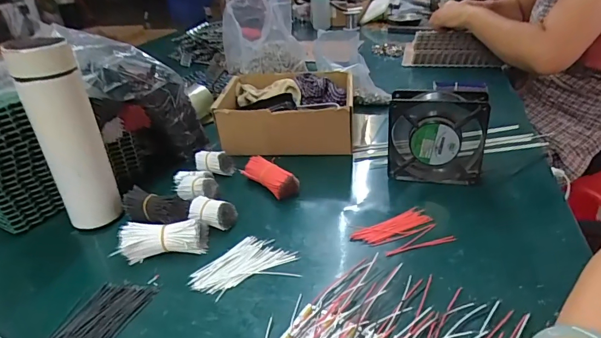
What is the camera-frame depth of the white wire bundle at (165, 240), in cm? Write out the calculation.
Edges: (110, 254), (207, 249)
Physical size parallel to the image plane ≈ 11.1 cm
Size in the image = √((207 − 110)² + (254 − 249)²) = 97 px
Focal length ≈ 400 px
Depth = focal length × physical size ÷ size in the image = 400 × 11.1 ÷ 97 = 45.8 cm
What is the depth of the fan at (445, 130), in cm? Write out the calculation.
Edges: (388, 134), (487, 134)
Physical size parallel to the image plane ≈ 13.2 cm
Size in the image = 487 − 388 = 99 px
Depth = focal length × physical size ÷ size in the image = 400 × 13.2 ÷ 99 = 53.3 cm
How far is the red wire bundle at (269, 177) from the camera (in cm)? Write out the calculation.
Edges: (249, 159), (296, 193)
Physical size parallel to the image plane ≈ 8.2 cm
Size in the image = √((296 − 249)² + (193 − 159)²) = 58 px
Depth = focal length × physical size ÷ size in the image = 400 × 8.2 ÷ 58 = 56.6 cm
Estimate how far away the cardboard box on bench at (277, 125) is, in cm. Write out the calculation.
Edges: (212, 112), (352, 110)
Physical size parallel to the image plane ≈ 23.7 cm
Size in the image = √((352 − 212)² + (112 − 110)²) = 140 px
Depth = focal length × physical size ÷ size in the image = 400 × 23.7 ÷ 140 = 67.7 cm
